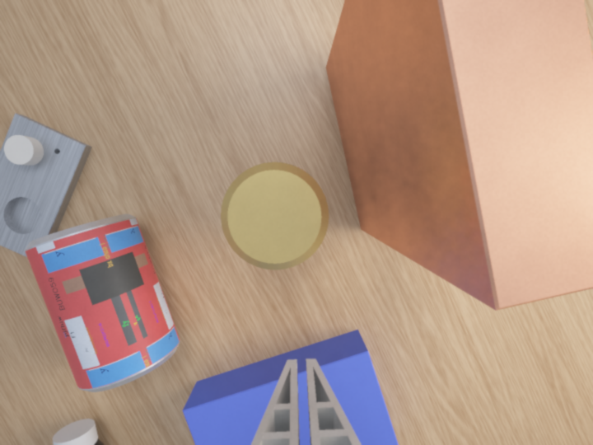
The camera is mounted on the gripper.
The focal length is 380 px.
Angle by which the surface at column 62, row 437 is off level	90°
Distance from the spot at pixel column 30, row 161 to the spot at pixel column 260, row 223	0.22 m
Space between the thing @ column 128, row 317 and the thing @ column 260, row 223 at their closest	0.08 m
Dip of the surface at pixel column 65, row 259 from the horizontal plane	4°
